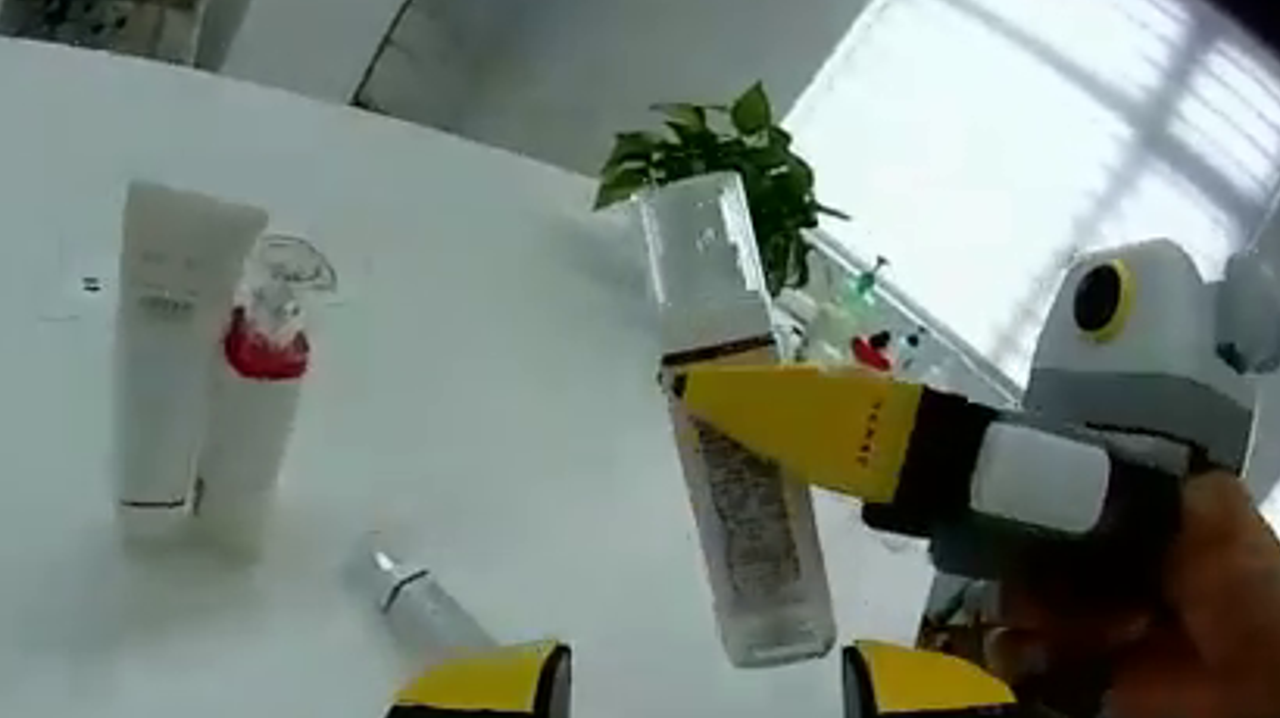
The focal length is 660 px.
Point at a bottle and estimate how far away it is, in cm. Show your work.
Pixel: (707, 279)
Opposite edges: (682, 183), (782, 663)
Size in the image = √((782 - 682)² + (663 - 183)²) = 490 px
Actual size ≈ 11.5 cm
Distance from the camera = focal length · actual size / size in the image = 660 · 11.5 / 490 = 15.5 cm
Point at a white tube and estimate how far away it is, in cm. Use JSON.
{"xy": [185, 241], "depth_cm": 18.5}
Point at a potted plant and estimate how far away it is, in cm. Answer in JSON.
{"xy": [672, 154], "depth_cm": 100.3}
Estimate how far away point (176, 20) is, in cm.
235.2
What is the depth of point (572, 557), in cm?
44.5
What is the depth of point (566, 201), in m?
1.30
